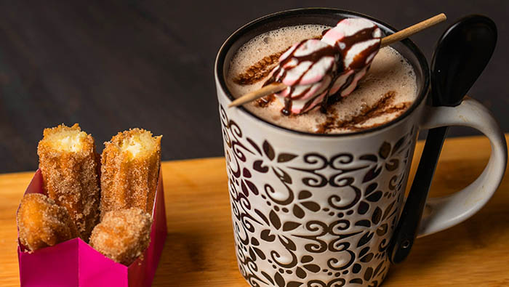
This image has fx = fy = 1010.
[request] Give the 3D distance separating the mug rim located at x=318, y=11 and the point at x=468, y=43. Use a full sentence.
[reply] Measured in 3D, the distance from the mug rim located at x=318, y=11 to the point at x=468, y=43 is 3.1 in.
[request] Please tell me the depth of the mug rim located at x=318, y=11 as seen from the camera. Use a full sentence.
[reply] The range from the camera to the mug rim located at x=318, y=11 is 17.9 in.
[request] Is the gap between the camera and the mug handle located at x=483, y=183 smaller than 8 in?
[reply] No
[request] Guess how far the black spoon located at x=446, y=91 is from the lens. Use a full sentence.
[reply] From the viewpoint of this photo, the black spoon located at x=446, y=91 is 16.4 in away.
